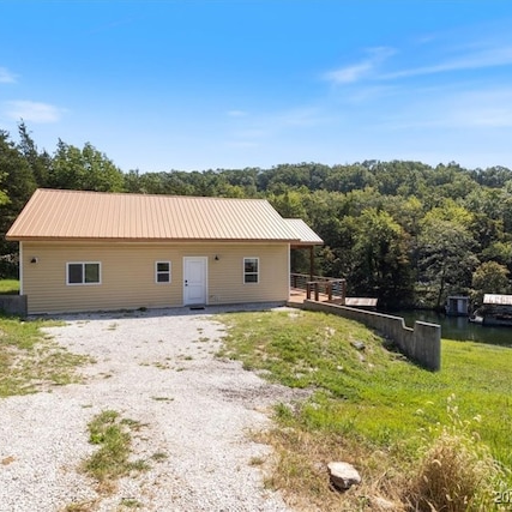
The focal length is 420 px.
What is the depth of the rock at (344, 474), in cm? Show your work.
Opposite edges: (328, 476), (361, 476)
Actual span: about 29.8 cm
Apparent span = 361 - 328 = 33 px
Distance from the camera = focal length * actual span / apparent span = 420 * 29.8 / 33 = 379.3 cm
